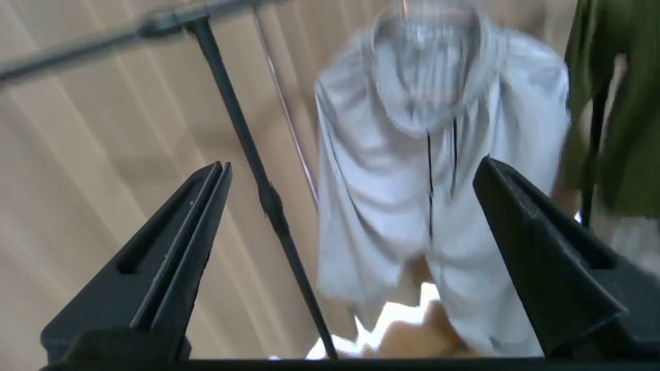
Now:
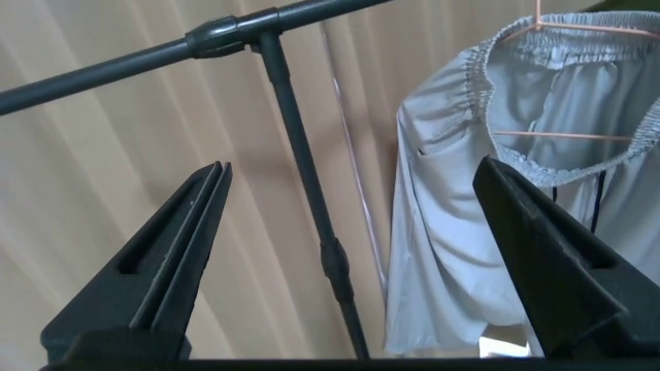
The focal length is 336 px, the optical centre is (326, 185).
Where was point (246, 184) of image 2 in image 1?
[200, 155]
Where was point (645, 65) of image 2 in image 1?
[470, 42]
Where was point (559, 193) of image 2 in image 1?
[432, 141]
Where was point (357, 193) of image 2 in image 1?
[299, 159]
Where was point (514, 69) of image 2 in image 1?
[397, 48]
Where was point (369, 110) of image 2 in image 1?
[302, 87]
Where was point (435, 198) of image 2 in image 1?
[351, 156]
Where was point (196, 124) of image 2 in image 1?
[151, 104]
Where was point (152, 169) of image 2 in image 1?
[115, 145]
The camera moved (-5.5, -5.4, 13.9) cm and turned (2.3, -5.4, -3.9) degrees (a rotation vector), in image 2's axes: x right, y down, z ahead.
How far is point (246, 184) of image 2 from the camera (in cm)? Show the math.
Same point in image 1: (200, 155)
Lens distortion: small
With the camera's turn undone = (200, 155) rotated by (-2.3, 5.4, 3.9) degrees = (237, 162)
Parallax in y = 162 - 184 = -22 px
Pixels from centre = 162 - 185 = -23 px
Depth = (focal length × move down - pixels from centre × move ahead) / parallax = (336 × (-5.4) - (-23) × 13.9) / (-22) = (-1814.4 - (-319.7)) / (-22) = -1494.7 / (-22) = 67.9 cm
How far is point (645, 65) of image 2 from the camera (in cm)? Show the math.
Same point in image 1: (470, 42)
Lens distortion: small
With the camera's turn undone = (470, 42) rotated by (-2.3, 5.4, 3.9) degrees = (516, 63)
Parallax in x = 516 - 645 = -129 px
Pixels from centre = 516 - 326 = 190 px
Depth = (focal length × move right - pixels from centre × move ahead) / parallax = (336 × (-5.5) - 190 × 13.9) / (-129) = (-1848 - 2641) / (-129) = -4489 / (-129) = 34.8 cm
